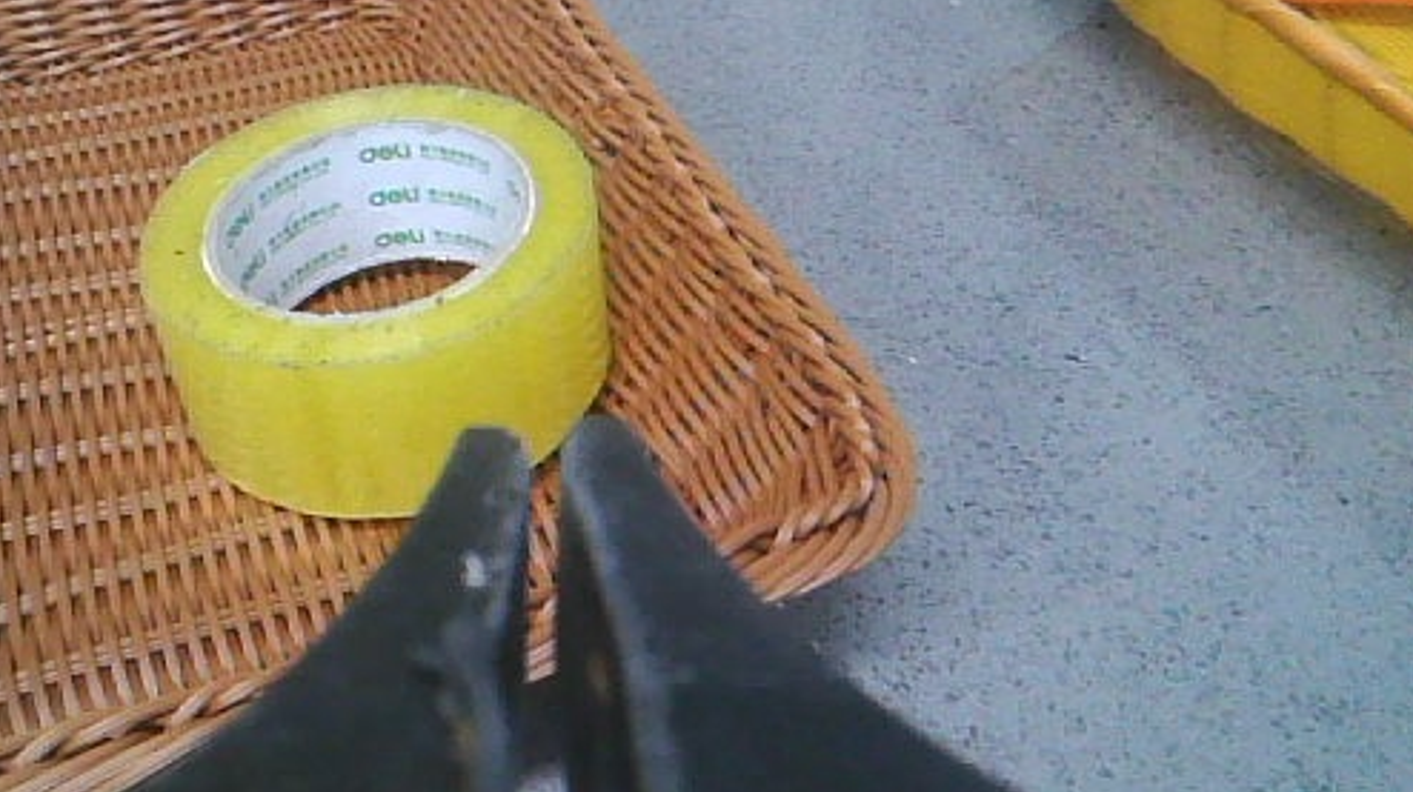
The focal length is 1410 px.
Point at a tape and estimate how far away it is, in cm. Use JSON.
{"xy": [324, 413], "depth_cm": 30.4}
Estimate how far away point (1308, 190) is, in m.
0.472
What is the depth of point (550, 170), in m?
0.345
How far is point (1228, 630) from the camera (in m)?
0.333
